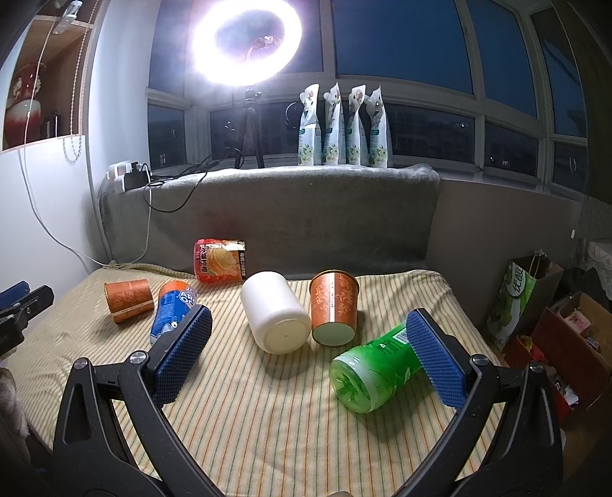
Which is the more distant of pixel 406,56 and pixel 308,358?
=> pixel 406,56
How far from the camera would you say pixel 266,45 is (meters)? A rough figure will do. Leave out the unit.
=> 0.42
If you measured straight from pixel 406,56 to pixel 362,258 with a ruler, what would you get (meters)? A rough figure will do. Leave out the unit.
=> 1.21
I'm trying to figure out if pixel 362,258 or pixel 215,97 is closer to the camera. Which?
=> pixel 362,258
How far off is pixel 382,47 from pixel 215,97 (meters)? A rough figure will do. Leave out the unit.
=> 0.94
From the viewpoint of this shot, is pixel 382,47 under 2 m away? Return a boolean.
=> true
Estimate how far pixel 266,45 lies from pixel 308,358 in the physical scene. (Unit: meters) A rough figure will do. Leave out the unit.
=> 0.65
